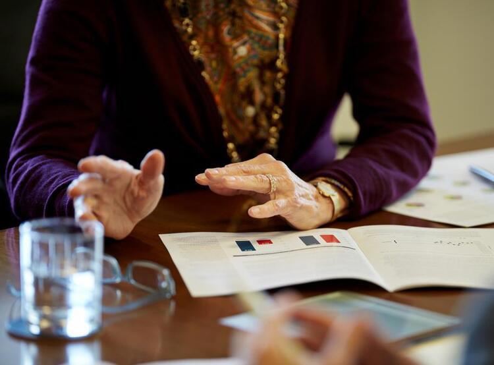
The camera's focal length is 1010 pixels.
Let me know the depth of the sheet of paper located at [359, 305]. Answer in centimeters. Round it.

The sheet of paper located at [359, 305] sits about 94 cm away.

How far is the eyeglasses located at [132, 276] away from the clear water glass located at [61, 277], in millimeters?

141 mm or so.

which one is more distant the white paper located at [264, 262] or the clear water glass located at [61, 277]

The white paper, it's more distant.

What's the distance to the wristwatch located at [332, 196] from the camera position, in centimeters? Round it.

Looks like 120 cm.

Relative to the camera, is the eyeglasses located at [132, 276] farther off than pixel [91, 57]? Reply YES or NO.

NO

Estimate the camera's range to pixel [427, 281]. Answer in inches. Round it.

Roughly 39 in from the viewpoint.

